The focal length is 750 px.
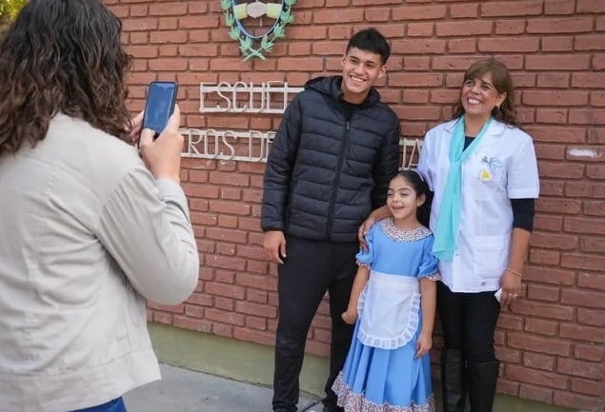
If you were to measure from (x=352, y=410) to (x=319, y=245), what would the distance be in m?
0.76

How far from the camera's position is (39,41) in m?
1.49

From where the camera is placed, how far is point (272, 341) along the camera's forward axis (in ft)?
13.7

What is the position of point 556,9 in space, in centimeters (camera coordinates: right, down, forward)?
(111, -86, 329)

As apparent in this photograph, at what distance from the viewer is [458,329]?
335 centimetres

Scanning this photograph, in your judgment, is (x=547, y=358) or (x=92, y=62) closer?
(x=92, y=62)

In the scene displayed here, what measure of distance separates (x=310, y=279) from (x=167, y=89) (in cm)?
183

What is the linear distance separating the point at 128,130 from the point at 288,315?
6.91 ft

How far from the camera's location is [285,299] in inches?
141

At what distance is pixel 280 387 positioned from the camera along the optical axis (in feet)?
11.8

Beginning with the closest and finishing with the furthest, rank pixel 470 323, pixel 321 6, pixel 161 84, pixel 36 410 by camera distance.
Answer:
1. pixel 36 410
2. pixel 161 84
3. pixel 470 323
4. pixel 321 6

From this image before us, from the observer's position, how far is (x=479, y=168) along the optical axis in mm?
3150

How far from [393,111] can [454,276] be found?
2.81ft

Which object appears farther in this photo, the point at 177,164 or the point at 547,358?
the point at 547,358

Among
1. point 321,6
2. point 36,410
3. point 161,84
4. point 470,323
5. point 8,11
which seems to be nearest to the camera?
point 36,410

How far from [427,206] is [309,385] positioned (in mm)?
1284

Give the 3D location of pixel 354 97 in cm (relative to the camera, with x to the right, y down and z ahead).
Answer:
(24, -50, 343)

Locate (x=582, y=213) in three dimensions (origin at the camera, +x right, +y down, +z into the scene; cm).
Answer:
(122, 3, 331)

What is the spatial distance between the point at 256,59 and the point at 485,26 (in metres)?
1.26

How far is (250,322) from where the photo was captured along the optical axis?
4.24m

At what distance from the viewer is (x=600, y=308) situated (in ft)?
10.8

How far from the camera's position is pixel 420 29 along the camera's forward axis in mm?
3614
